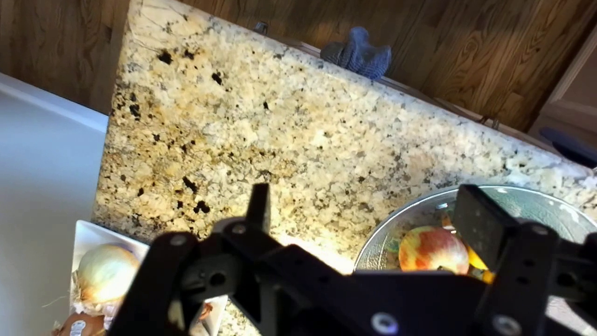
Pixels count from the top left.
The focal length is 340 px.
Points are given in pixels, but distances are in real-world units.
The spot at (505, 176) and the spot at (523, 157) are 0.031 m apart.
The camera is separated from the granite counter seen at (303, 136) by 0.479 m.
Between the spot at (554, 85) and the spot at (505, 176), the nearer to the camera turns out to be the spot at (505, 176).
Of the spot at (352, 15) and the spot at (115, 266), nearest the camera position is the spot at (115, 266).
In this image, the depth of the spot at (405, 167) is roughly 0.469 m.
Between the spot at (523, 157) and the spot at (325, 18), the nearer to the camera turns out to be the spot at (523, 157).
